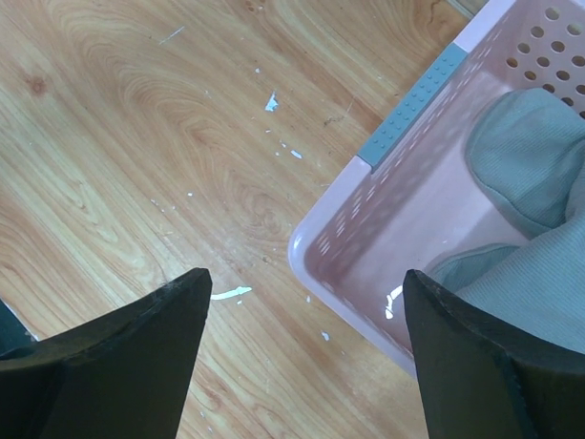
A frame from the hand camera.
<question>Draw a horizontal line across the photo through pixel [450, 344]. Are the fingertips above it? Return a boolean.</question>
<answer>True</answer>
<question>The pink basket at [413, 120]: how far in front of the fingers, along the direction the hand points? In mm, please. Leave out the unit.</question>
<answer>91</answer>
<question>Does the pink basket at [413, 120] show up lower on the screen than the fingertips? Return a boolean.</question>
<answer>False</answer>
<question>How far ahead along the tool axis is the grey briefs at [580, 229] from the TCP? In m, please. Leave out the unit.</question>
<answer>0.041</answer>
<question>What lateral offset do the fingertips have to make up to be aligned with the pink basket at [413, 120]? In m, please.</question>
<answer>0.051 to the right</answer>
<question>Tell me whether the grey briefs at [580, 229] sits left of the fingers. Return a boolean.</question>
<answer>False</answer>
